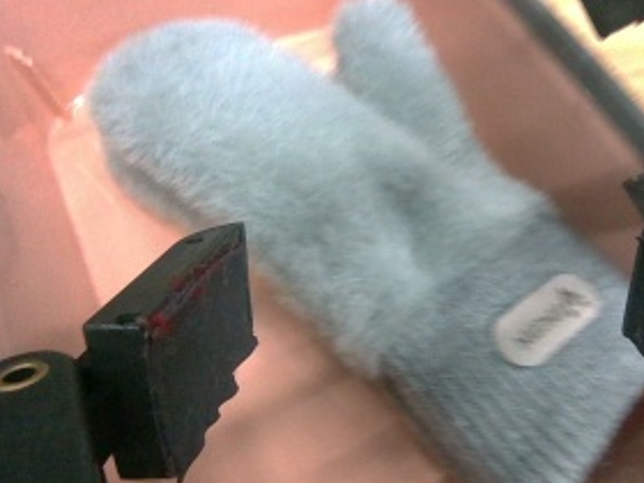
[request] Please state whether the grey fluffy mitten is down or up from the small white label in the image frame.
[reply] up
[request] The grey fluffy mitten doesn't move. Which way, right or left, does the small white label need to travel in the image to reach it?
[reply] left
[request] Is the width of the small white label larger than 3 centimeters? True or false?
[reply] false
